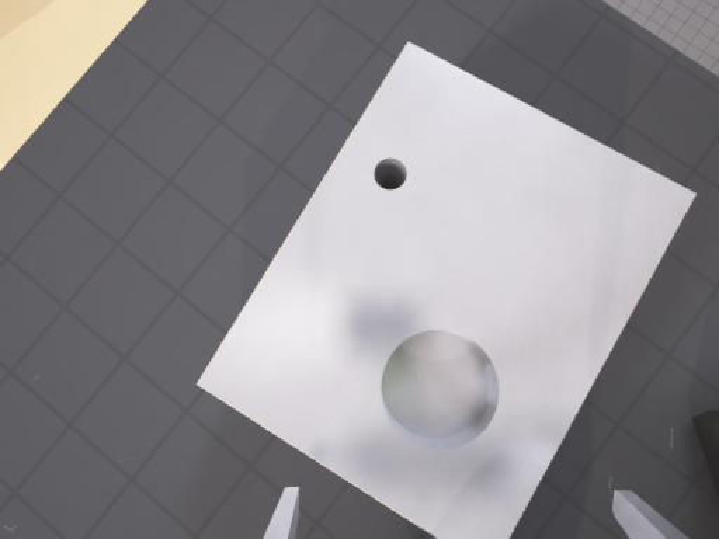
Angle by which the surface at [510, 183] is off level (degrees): 0 deg
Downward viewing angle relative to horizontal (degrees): 83 deg
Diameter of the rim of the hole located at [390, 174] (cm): 1.2 cm
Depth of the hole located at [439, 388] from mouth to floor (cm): 1.5 cm
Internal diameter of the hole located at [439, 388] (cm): 4.0 cm
